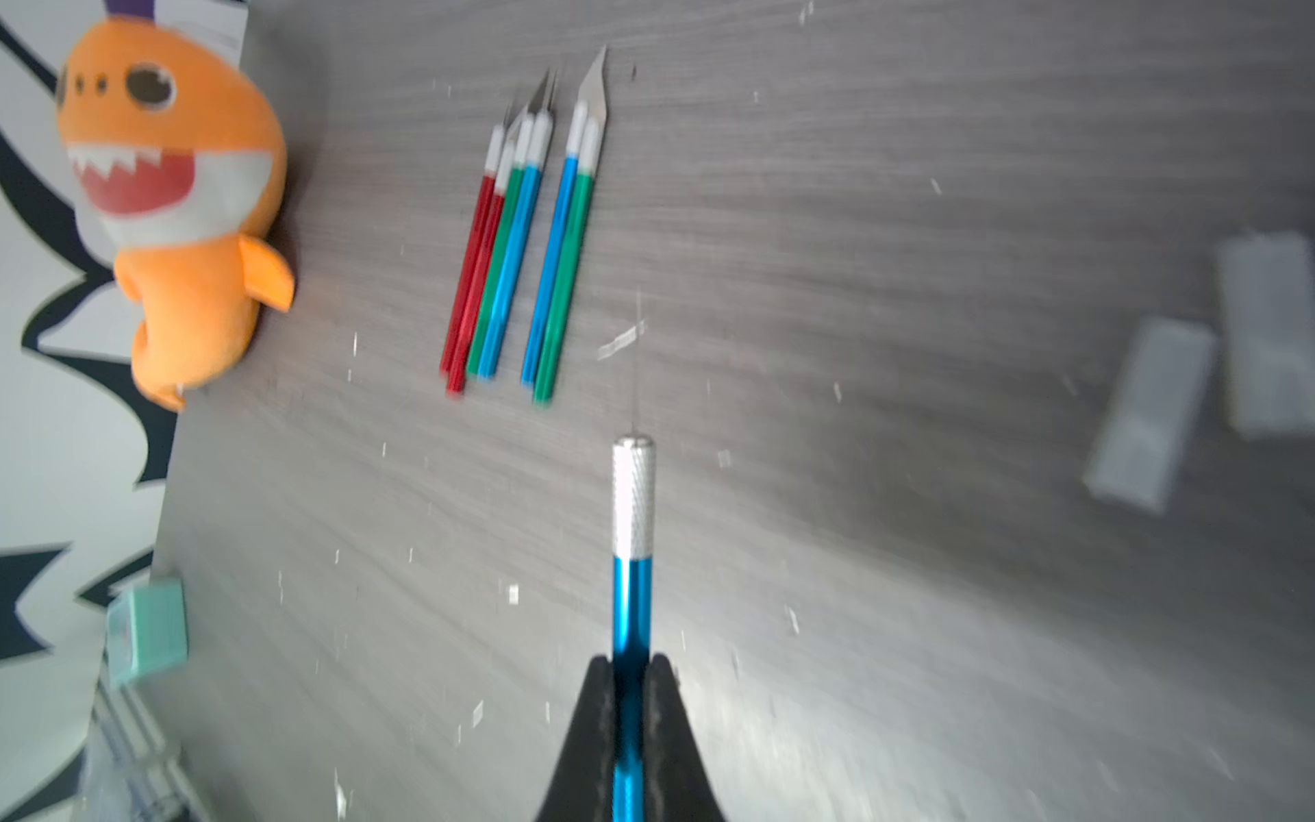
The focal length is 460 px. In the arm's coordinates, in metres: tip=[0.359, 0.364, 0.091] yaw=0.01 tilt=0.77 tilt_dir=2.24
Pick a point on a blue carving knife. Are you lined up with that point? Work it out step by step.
Blue carving knife: pixel (631, 590)
Going straight down, the gripper lands at: (746, 596)
Gap right in the picture ≈ 0.010 m (measured parallel to the ground, though from here the point appears left of the landing spot)
Gap up in the picture ≈ 0.021 m
Picture right, in the arm's axes = (cos(yaw), sin(yaw)) = (cos(0.01), sin(0.01)) = (1.000, 0.010)
Picture up, in the arm's axes = (-sin(yaw), cos(yaw)) = (-0.010, 1.000)
Move = gap right × picture right + gap up × picture up = 0.010 × (1.000, 0.010) + 0.021 × (-0.010, 1.000) = (0.010, 0.021) m
Target = tip + move = (0.359, 0.364) + (0.010, 0.021) = (0.369, 0.385) m
Length of the move = √(0.010² + 0.021²) = 0.023 m
Lined up (within 0.02 m)? 0.023 ≥ 0.02, so no
